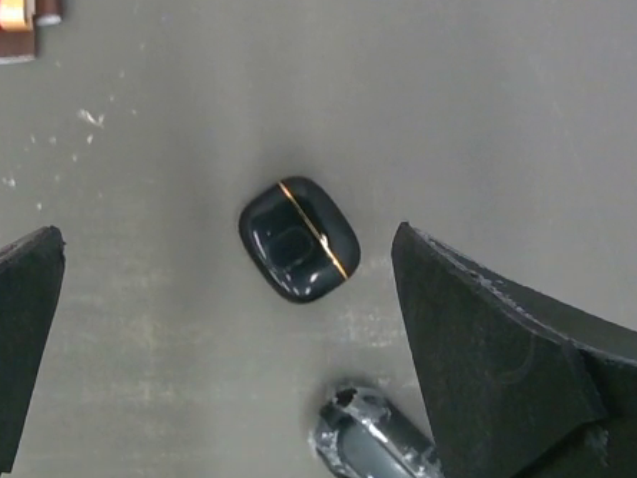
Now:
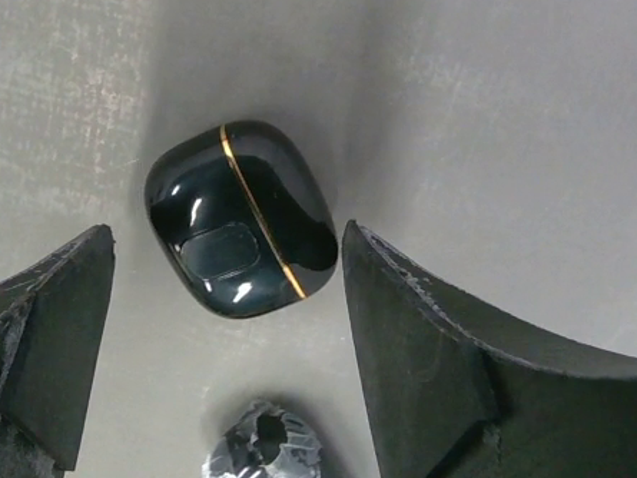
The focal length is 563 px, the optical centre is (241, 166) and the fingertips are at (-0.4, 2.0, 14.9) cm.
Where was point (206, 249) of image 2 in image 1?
[277, 245]
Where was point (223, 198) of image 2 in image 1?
[283, 213]
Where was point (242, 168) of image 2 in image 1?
[294, 196]
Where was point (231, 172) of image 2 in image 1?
[287, 198]
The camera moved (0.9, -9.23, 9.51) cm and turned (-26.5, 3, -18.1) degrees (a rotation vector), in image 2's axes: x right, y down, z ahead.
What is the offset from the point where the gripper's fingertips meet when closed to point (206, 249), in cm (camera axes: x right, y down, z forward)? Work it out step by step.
Match in image 1: (277, 245)
Lens distortion: small
With the camera's turn undone = (277, 245) rotated by (26.5, -3, 18.1) degrees = (264, -15)
Parallax in y = -15 - 249 = -264 px
Pixels from centre = -15 - 166 = -181 px
Depth = (focal length × move down - pixels from centre × move ahead) / parallax = (563 × (-9.23) - (-181) × 9.51) / (-264) = (-5196.49 - (-1721.31)) / (-264) = -3475.18 / (-264) = 13.2 cm
Right of the camera = (x - centre x) × depth / focal length = (206 - 241) × 13.2 / 563 = -0.8 cm
Down from the camera = (y - centre y) × depth / focal length = (249 - 166) × 13.2 / 563 = 1.9 cm
Offset = (right, down, depth) - fingertips = (-0.8, 1.9, 13.2) - (-0.4, 2.0, 14.9) = (-0.4, -0.1, -1.7) cm
Between the fingers? maybe
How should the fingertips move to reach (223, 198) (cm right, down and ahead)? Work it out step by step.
Match in image 1: (283, 213)
Lens distortion: small
With the camera's turn undone = (283, 213) rotated by (26.5, -3, 18.1) degrees = (281, -46)
Parallax in y = -46 - 198 = -244 px
Pixels from centre = -46 - 166 = -212 px
Depth = (focal length × move down - pixels from centre × move ahead) / parallax = (563 × (-9.23) - (-212) × 9.51) / (-244) = (-5196.49 - (-2016.12)) / (-244) = -3180.37 / (-244) = 13.0 cm
Right of the camera = (x - centre x) × depth / focal length = (223 - 241) × 13.0 / 563 = -0.4 cm
Down from the camera = (y - centre y) × depth / focal length = (198 - 166) × 13.0 / 563 = 0.7 cm
Offset = (right, down, depth) - fingertips = (-0.4, 0.7, 13.0) - (-0.4, 2.0, 14.9) = (0.0, -1.3, -1.9) cm
Between the fingers? no
